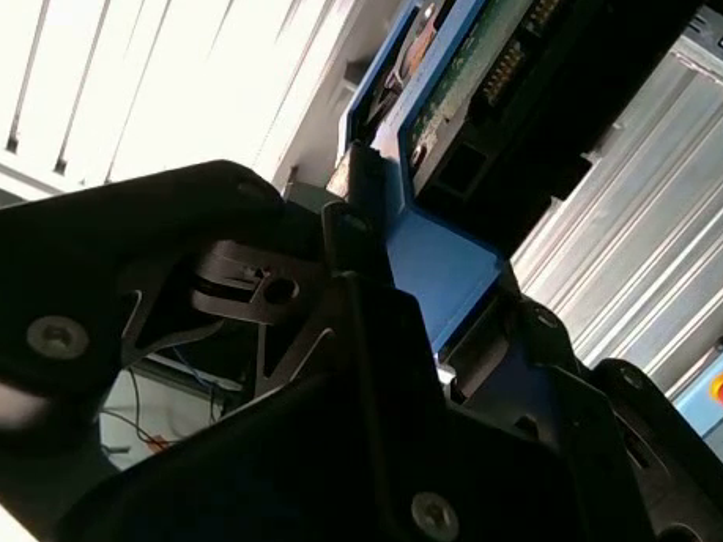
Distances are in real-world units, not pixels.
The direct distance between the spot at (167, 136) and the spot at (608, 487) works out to 47 cm.
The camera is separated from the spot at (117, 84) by 47 cm.
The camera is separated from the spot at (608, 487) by 8 cm.
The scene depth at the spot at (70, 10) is 45 cm.
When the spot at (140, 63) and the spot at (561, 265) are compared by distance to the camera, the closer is the spot at (140, 63).
